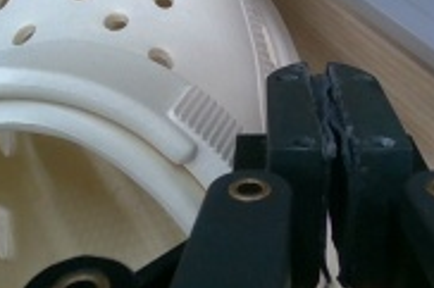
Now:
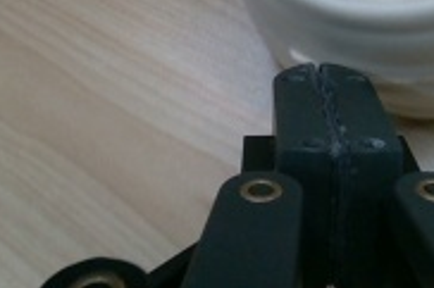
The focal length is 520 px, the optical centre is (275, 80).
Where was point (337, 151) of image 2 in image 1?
on the gripper
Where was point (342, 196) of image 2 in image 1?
on the gripper
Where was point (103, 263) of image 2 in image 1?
on the gripper
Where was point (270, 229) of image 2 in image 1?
on the gripper
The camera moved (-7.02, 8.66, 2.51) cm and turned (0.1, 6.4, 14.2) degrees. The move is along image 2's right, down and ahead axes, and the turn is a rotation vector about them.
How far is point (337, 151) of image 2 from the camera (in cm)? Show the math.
Same point in image 1: it moves with the camera, so can't triangulate
Estimated depth ≈ 7.6 cm
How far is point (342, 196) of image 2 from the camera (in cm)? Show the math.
Same point in image 1: it moves with the camera, so can't triangulate
Estimated depth ≈ 7.6 cm
